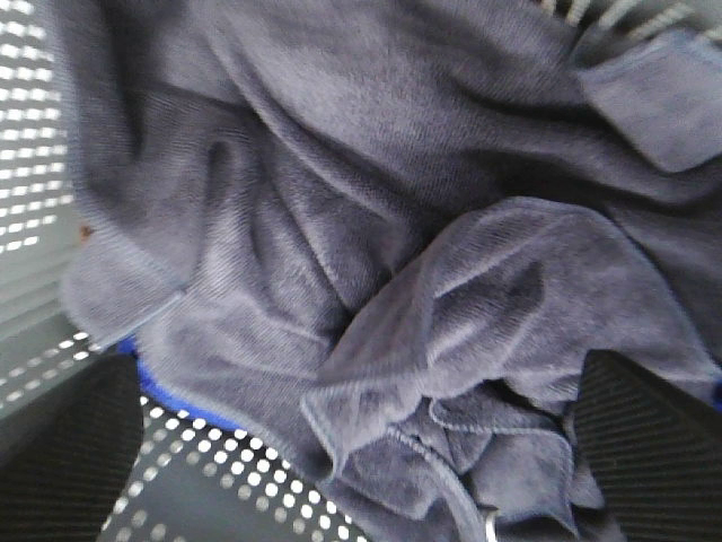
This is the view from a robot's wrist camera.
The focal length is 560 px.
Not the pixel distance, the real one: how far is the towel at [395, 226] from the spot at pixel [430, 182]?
0.9 in.
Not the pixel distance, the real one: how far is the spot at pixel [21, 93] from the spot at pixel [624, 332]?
10.8 in.
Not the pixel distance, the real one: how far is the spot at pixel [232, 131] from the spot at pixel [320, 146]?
1.3 in.
